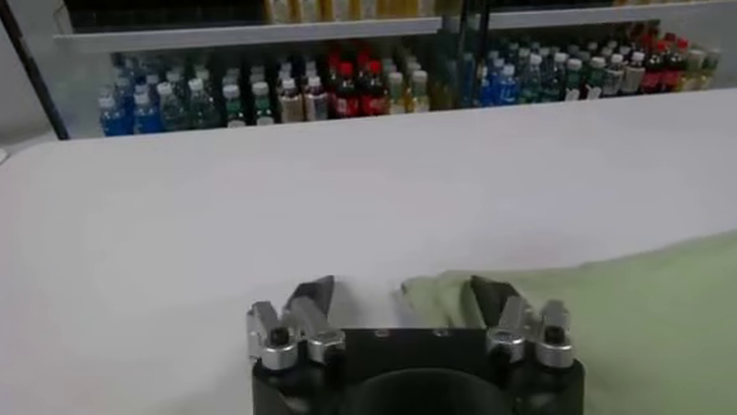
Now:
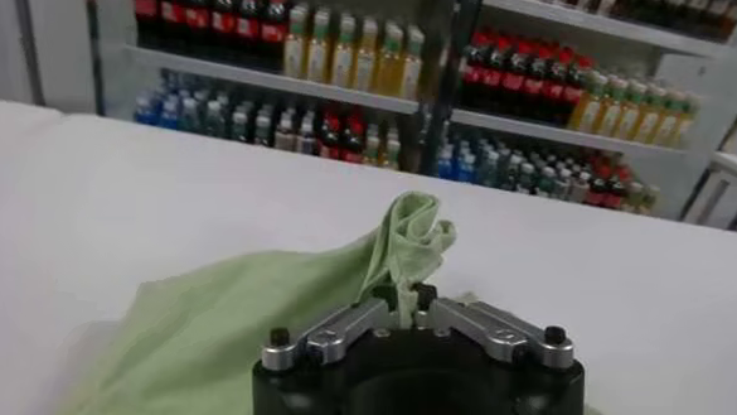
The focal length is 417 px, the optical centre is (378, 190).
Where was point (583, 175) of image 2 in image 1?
[636, 56]
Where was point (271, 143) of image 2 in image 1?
[276, 112]
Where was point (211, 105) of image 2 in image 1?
[191, 84]
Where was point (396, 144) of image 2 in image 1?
[422, 74]
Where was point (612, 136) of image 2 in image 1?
[667, 1]
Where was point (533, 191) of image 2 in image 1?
[583, 90]
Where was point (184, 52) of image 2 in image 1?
[138, 24]
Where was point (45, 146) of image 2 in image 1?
[4, 227]
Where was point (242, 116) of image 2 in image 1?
[233, 88]
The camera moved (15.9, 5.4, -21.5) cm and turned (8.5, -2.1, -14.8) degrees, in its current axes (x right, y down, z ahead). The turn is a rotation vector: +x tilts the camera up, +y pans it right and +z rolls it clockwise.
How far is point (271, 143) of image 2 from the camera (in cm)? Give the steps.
Match in image 1: (276, 112)
Lens distortion: small
Without the rotation = (276, 112) rotated by (-8.5, 2.1, 14.8) degrees = (309, 154)
Shift in x = 309 − 271 = 38 px
Pixels from centre = 309 − 378 = -69 px
Depth = (focal length × move right − pixels from centre × move ahead) / shift = (417 × 15.9 − (-69) × (-21.5)) / 38 = (6630.3 − 1483.5) / 38 = 5146.8 / 38 = 135.4 cm
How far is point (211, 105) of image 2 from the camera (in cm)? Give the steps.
Match in image 1: (191, 84)
Lens distortion: small
Without the rotation = (191, 84) rotated by (-8.5, 2.1, 14.8) degrees = (239, 108)
Shift in x = 239 − 211 = 28 px
Pixels from centre = 239 − 378 = -139 px
Depth = (focal length × move right − pixels from centre × move ahead) / shift = (417 × 15.9 − (-139) × (-21.5)) / 28 = (6630.3 − 2988.5) / 28 = 3641.8 / 28 = 130.1 cm
